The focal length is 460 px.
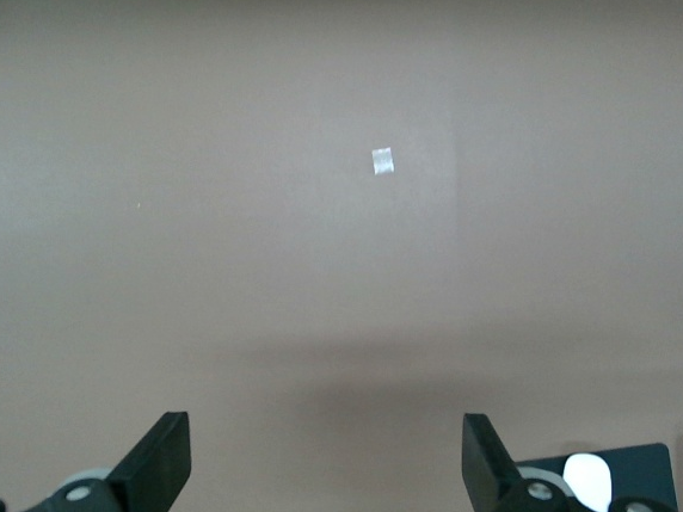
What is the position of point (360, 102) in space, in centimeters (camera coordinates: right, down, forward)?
(2.4, -19.5, 58.2)

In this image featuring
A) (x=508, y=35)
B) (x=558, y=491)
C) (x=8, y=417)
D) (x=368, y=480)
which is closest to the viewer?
(x=558, y=491)

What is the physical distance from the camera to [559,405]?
57.8cm

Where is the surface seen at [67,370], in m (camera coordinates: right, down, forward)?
(-0.370, 0.155, 0.635)

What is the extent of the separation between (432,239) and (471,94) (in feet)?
0.612

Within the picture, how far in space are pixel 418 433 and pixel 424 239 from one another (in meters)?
0.251

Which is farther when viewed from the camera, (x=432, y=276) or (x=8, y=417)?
(x=8, y=417)

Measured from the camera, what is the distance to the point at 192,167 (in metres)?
0.606

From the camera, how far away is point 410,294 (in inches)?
23.18

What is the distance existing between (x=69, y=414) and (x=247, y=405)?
0.812ft

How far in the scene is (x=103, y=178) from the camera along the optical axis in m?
0.618

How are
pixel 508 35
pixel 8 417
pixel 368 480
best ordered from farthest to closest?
pixel 8 417 > pixel 368 480 > pixel 508 35

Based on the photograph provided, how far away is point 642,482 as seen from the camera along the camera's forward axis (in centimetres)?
57.0

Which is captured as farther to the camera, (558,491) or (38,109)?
(38,109)

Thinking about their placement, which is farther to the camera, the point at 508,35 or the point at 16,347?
the point at 16,347

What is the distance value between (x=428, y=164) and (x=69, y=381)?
559 millimetres

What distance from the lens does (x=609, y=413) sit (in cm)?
57.2

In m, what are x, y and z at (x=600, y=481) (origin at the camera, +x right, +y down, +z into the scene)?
(0.323, 0.282, 0.566)

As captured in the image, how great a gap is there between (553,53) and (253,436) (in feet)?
2.035

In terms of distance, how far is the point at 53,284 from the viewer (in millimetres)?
631

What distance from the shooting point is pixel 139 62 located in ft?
1.985

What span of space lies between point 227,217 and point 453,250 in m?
0.293

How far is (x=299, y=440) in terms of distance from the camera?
0.610 m
